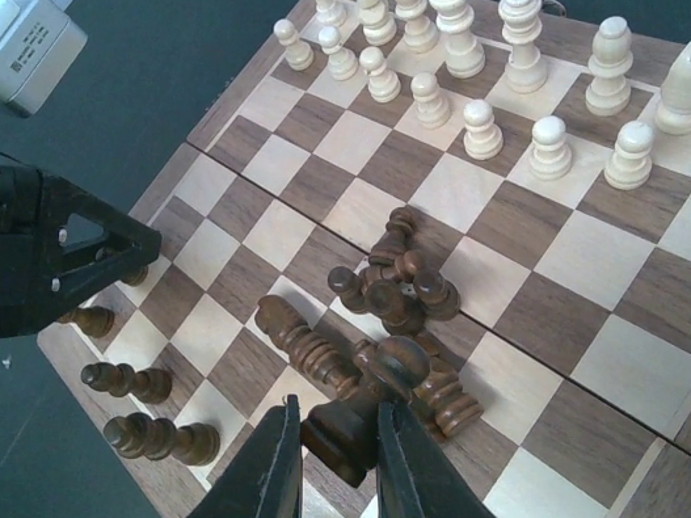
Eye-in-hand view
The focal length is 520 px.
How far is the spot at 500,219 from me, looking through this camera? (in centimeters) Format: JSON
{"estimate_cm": 21.1}
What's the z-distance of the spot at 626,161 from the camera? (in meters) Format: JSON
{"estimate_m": 0.188}
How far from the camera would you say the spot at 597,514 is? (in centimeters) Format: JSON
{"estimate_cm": 16.3}
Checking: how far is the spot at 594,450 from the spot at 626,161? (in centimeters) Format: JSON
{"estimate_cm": 10.1}
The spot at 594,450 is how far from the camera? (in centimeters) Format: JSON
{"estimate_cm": 17.0}
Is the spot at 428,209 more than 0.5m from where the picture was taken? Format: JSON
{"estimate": false}
